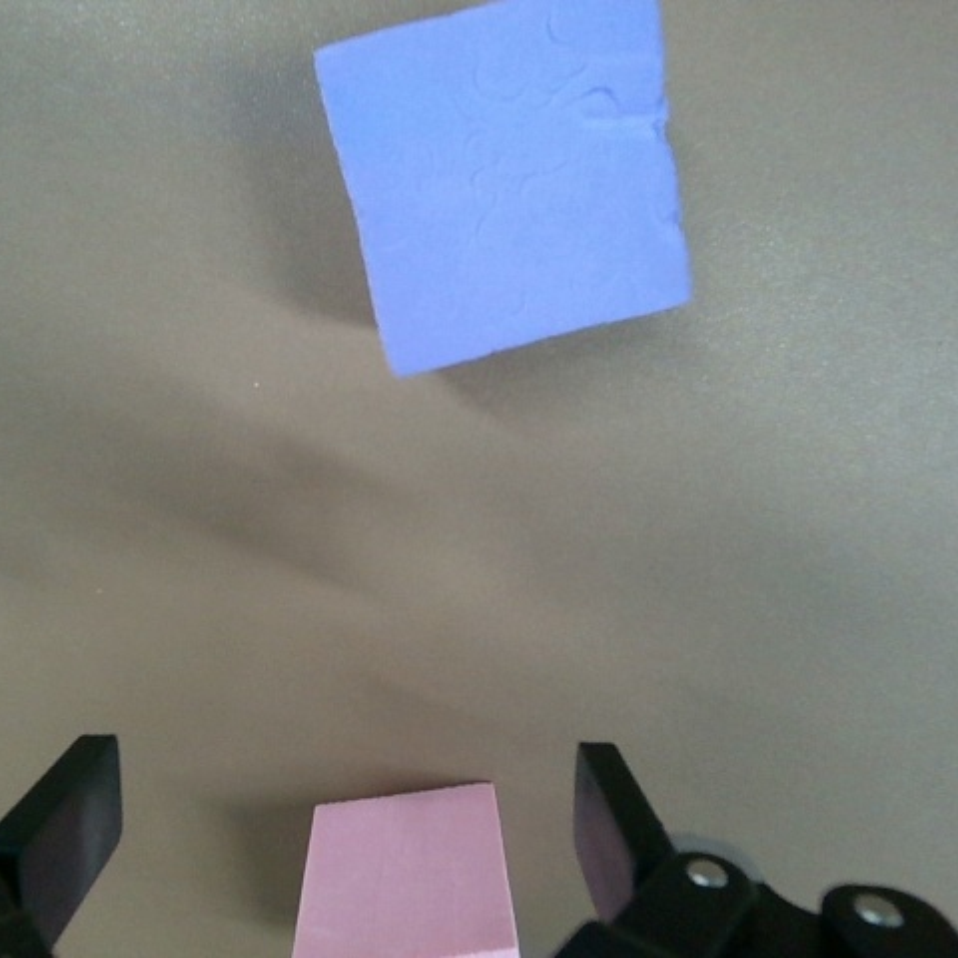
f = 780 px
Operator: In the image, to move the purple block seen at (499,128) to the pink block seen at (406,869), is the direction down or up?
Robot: down
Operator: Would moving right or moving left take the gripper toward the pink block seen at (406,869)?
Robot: right
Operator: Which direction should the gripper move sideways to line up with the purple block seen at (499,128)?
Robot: right
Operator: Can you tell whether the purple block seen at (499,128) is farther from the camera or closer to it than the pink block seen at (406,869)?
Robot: closer
